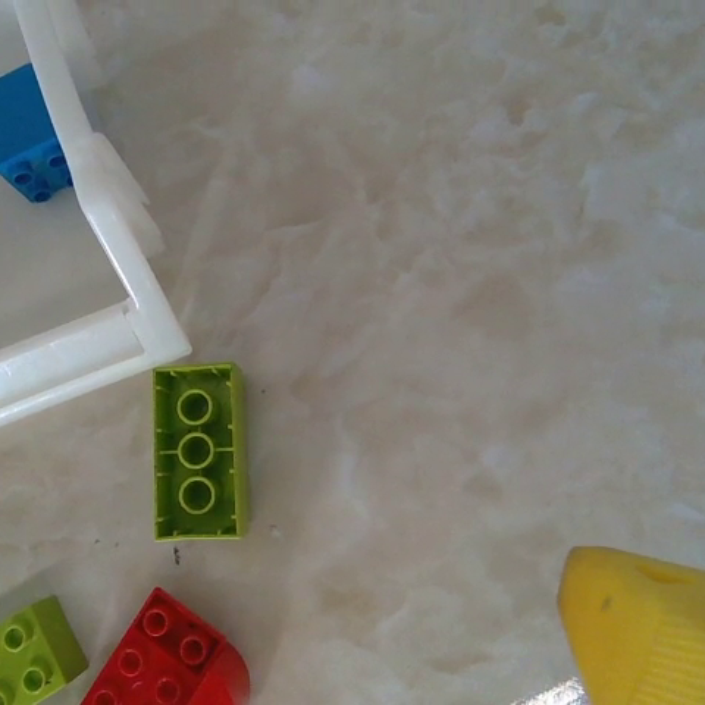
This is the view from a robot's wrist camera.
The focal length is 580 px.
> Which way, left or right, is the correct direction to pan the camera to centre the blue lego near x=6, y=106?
left
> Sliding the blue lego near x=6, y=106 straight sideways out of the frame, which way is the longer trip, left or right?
right
